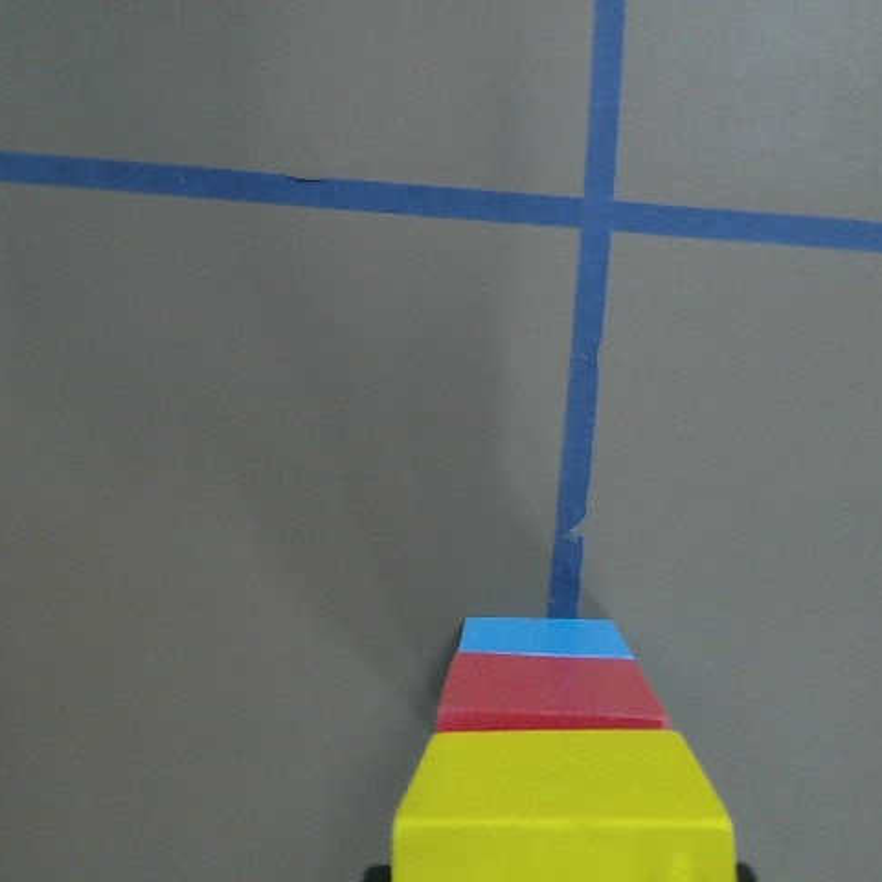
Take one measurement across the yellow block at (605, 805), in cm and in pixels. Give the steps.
True size: about 5.6 cm
Endpoints: (401, 805), (723, 805)
Size in the image = 723 - 401 = 322 px
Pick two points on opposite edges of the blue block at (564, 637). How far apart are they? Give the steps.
True size: about 4.8 cm
Endpoints: (462, 634), (623, 639)
Size in the image = sqrt((623 - 462)^2 + (639 - 634)^2) = 161 px
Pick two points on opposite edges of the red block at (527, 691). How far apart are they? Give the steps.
True size: about 5.0 cm
Endpoints: (443, 691), (653, 691)
Size in the image = 653 - 443 = 210 px
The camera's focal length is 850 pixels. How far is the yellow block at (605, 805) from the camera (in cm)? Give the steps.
Depth = focal length * true size / size in the image = 850 * 5.6 / 322 = 14.8 cm
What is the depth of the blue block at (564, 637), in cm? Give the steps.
Depth = focal length * true size / size in the image = 850 * 4.8 / 161 = 25.3 cm
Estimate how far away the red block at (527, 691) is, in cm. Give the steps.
Depth = focal length * true size / size in the image = 850 * 5.0 / 210 = 20.2 cm
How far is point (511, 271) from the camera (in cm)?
27.8
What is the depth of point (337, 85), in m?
0.277
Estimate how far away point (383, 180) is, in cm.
27.8
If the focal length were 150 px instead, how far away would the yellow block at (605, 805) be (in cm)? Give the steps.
Depth = focal length * true size / size in the image = 150 * 5.6 / 322 = 2.6 cm
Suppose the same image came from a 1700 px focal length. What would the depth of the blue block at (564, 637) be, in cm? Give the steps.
Depth = focal length * true size / size in the image = 1700 * 4.8 / 161 = 50.7 cm
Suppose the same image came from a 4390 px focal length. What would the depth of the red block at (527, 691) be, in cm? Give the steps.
Depth = focal length * true size / size in the image = 4390 * 5.0 / 210 = 104.5 cm
